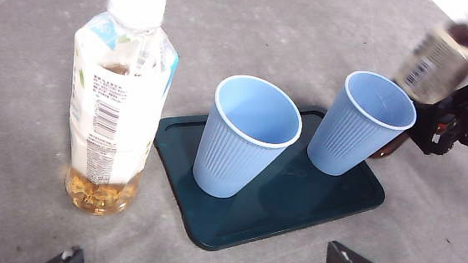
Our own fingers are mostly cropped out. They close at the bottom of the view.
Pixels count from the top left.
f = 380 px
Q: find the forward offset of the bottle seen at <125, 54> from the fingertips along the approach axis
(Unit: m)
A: around 0.127 m
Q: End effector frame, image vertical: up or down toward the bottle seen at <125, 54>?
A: up
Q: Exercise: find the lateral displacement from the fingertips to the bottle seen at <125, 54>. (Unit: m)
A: left by 0.049 m
